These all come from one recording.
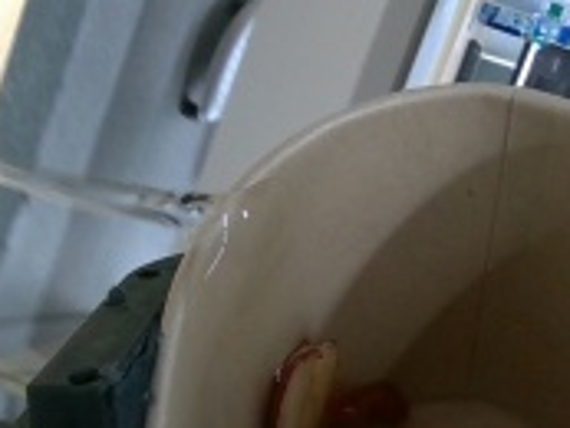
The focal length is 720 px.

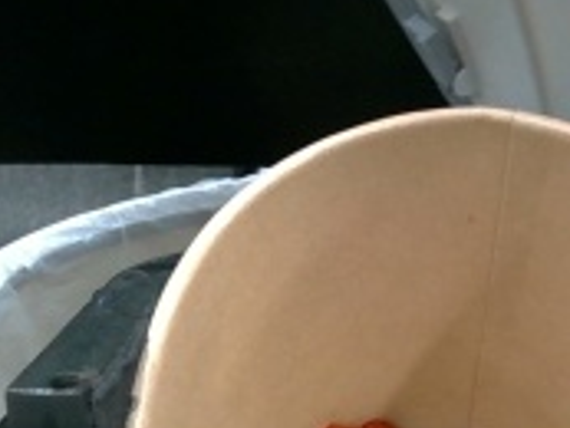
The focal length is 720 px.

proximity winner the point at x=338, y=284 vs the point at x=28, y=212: The point at x=338, y=284
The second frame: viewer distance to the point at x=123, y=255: 0.24 metres
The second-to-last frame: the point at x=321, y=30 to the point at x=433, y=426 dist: 1.44 metres
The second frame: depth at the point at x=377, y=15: 0.82 metres
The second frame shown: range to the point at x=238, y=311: 0.09 metres
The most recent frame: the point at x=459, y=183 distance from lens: 0.10 metres
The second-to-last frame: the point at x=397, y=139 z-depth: 0.09 metres
